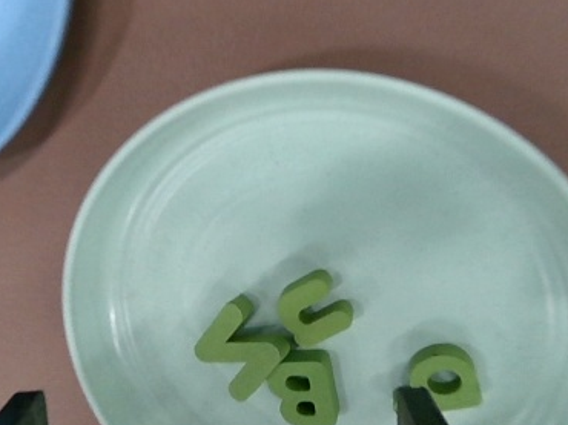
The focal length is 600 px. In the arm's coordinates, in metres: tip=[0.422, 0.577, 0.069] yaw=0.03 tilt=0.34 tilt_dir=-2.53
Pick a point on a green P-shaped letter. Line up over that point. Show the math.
Green P-shaped letter: at (441, 368)
Going straight down, the gripper lands at: (278, 294)
Error right in the picture: about 0.060 m
Error up in the picture: about -0.023 m
Picture right, in the arm's axes = (cos(yaw), sin(yaw)) = (cos(0.03), sin(0.03)) = (1.000, 0.030)
Picture up, in the arm's axes = (-sin(yaw), cos(yaw)) = (-0.030, 1.000)
Move = error right * picture right + error up * picture up = 0.060 * (1.000, 0.030) + (-0.023) * (-0.030, 1.000) = (0.061, -0.021) m
New position = tip + move = (0.422, 0.577) + (0.061, -0.021) = (0.483, 0.556) m
Length of the move = sqrt(0.061^2 + (-0.021)^2) = 0.065 m
Already lined up (within 0.02 m)? 0.065 >= 0.02, so no
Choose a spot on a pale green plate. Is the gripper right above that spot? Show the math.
Pale green plate: at (455, 238)
Going straight down, the gripper lands at: (278, 294)
Error right in the picture: about 0.061 m
Error up in the picture: about 0.025 m
Picture right, in the arm's axes = (cos(yaw), sin(yaw)) = (cos(0.03), sin(0.03)) = (1.000, 0.030)
Picture up, in the arm's axes = (-sin(yaw), cos(yaw)) = (-0.030, 1.000)
Move = error right * picture right + error up * picture up = 0.061 * (1.000, 0.030) + 0.025 * (-0.030, 1.000) = (0.060, 0.027) m
New position = tip + move = (0.422, 0.577) + (0.060, 0.027) = (0.482, 0.604) m
Length of the move = sqrt(0.060^2 + 0.027^2) = 0.066 m
Lined up (within 0.02 m)? 0.066 >= 0.02, so no
